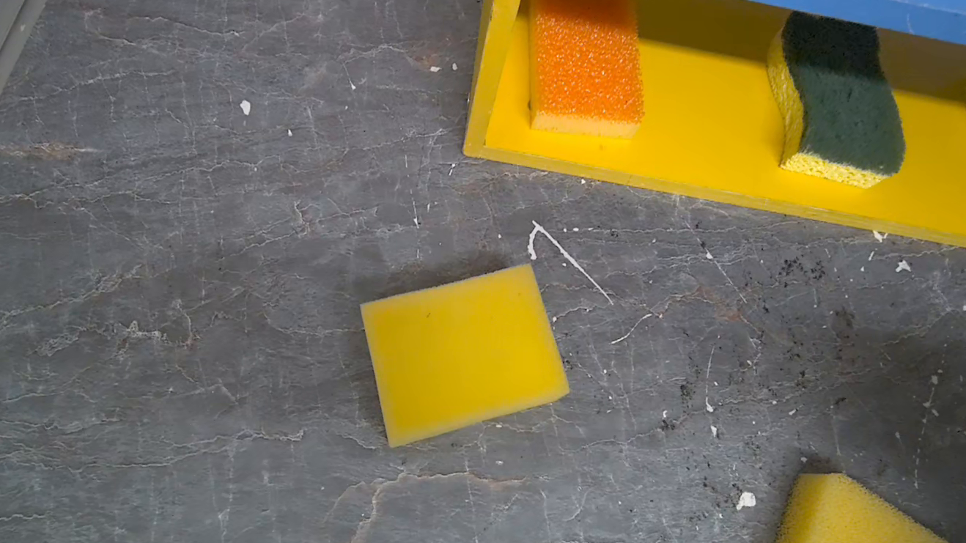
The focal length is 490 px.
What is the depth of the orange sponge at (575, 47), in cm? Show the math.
Actual span ≈ 7.2 cm
Edges: (531, 48), (638, 47)
Span in pixels = √((638 - 531)² + (48 - 47)²) = 107 px
Distance from the camera = focal length × actual span / span in pixels = 490 × 7.2 / 107 = 33.0 cm
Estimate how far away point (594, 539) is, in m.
0.27
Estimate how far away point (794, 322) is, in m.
0.31
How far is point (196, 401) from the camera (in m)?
0.27
